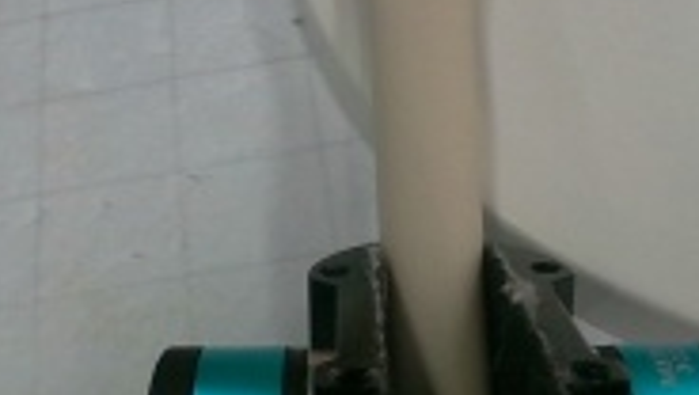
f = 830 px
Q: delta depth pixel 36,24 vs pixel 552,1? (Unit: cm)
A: ~2.2 cm.
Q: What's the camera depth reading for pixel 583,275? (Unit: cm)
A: ~11.0 cm.
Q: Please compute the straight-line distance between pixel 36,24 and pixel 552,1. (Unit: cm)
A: ~9.3 cm.
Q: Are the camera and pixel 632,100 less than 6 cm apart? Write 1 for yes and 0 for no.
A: 0
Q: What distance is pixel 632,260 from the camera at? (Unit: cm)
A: ~10.9 cm.
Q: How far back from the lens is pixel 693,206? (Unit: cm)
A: ~11.3 cm.
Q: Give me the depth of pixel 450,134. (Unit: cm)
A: ~10.9 cm.
